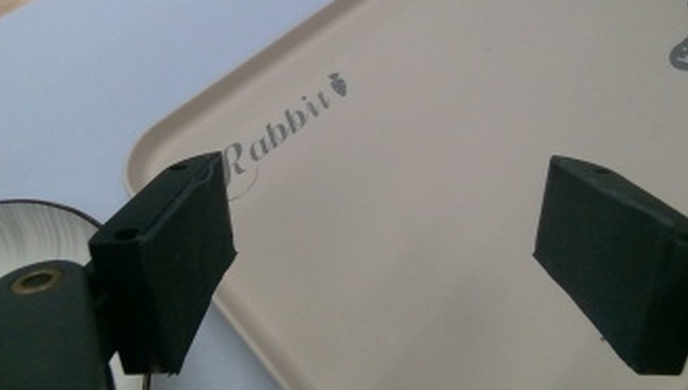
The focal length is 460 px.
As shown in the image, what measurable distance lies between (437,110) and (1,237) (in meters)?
0.223

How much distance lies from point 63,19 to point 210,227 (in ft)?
1.123

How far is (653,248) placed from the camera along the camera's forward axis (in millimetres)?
75

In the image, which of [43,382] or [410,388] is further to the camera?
[410,388]

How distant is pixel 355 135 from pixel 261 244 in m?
0.076

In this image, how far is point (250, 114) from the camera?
260 millimetres

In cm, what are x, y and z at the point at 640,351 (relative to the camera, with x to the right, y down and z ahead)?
(5.2, 2.7, 7.8)

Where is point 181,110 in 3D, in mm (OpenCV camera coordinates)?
(-91, -48, 258)

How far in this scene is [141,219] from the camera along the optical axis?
0.079 metres

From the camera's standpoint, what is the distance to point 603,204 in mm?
86

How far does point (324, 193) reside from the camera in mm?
224

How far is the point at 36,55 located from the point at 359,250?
0.287 meters

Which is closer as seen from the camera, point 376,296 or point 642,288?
point 642,288

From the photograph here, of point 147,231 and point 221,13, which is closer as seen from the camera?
point 147,231

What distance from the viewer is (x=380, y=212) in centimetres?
21.4

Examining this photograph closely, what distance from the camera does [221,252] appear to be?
0.103 m

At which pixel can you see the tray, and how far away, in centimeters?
(414, 133), 23.6 centimeters

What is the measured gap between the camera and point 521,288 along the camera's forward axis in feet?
0.606
